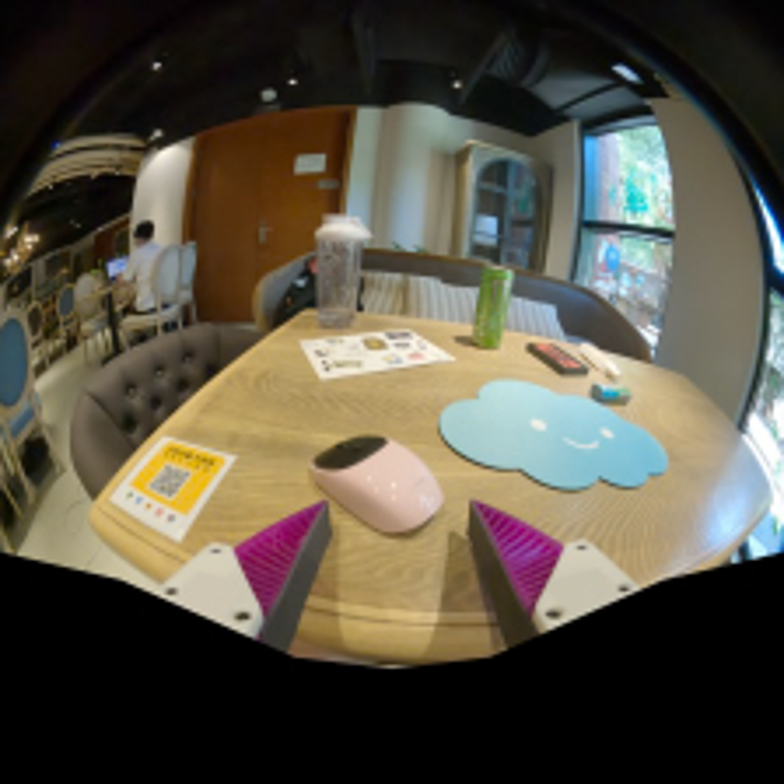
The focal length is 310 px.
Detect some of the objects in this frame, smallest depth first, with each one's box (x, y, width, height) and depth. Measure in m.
yellow QR code card: [112, 438, 122, 104], 0.192 m
pink computer mouse: [312, 438, 132, 98], 0.205 m
blue cloud-shaped mat: [441, 382, 227, 108], 0.297 m
small blue box: [592, 385, 38, 21], 0.390 m
white paper sheet: [301, 329, 154, 53], 0.450 m
clear plastic cup: [315, 214, 56, 115], 0.486 m
green can: [472, 266, 42, 84], 0.492 m
black and red box: [528, 343, 60, 31], 0.519 m
blue upholstered chair: [119, 245, 63, 105], 1.831 m
blue upholstered chair: [178, 242, 18, 84], 2.495 m

